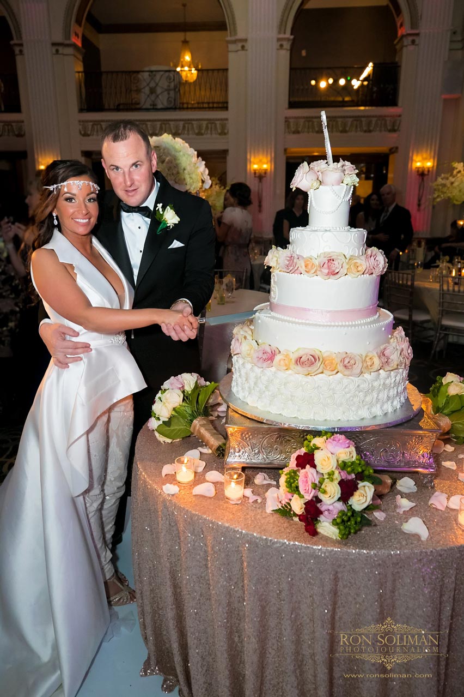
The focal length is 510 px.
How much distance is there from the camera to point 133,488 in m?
2.28

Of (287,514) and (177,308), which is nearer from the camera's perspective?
(287,514)

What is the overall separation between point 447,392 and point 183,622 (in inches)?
59.8

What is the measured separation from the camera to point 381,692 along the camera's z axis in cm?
172

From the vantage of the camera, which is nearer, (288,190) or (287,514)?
(287,514)

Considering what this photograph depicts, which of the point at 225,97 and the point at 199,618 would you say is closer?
the point at 199,618

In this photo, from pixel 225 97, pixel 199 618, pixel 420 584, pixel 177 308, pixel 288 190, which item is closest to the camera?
pixel 420 584

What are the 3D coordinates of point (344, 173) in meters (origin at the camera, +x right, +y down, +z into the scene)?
(0.46, -0.72, 2.08)

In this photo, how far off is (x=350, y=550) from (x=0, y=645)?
177 cm

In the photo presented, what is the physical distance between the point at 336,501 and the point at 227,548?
1.35ft

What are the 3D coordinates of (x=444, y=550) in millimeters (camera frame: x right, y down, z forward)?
(671, 635, 1602)

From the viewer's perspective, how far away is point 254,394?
207cm

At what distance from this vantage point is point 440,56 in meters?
12.3

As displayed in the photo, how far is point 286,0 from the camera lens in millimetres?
12273

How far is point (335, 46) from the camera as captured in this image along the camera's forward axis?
1719 cm

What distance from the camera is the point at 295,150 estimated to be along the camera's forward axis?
15516 millimetres

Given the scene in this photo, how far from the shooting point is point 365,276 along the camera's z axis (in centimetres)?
204

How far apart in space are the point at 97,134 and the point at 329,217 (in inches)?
532

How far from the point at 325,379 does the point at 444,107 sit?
45.5ft

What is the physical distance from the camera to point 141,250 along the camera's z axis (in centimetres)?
271

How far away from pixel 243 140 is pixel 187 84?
4.34 meters

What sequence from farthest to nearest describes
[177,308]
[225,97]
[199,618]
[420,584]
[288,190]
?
1. [225,97]
2. [288,190]
3. [177,308]
4. [199,618]
5. [420,584]

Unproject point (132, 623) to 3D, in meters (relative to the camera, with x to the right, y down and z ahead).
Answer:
(-0.50, 1.39, 2.57)
